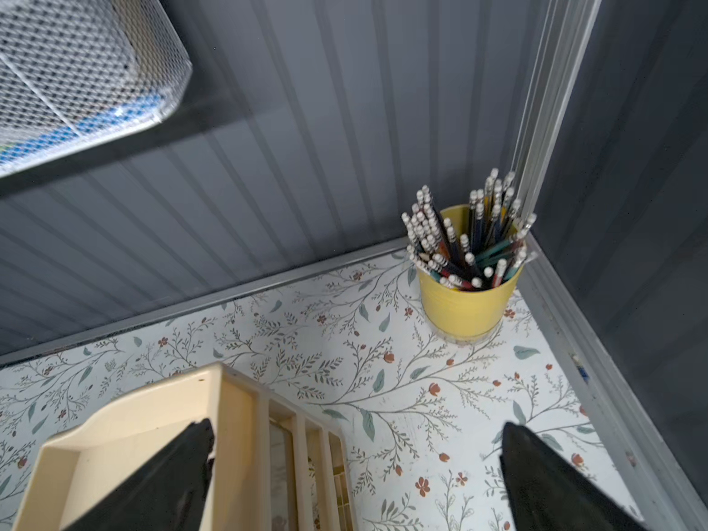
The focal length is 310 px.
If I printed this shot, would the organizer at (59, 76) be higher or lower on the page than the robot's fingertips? Higher
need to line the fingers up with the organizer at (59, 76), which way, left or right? Left
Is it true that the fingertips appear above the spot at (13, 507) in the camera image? Yes
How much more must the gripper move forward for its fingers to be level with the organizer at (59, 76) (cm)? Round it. Around 18cm
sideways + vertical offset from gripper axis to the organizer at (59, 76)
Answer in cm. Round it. 21cm to the left / 10cm up
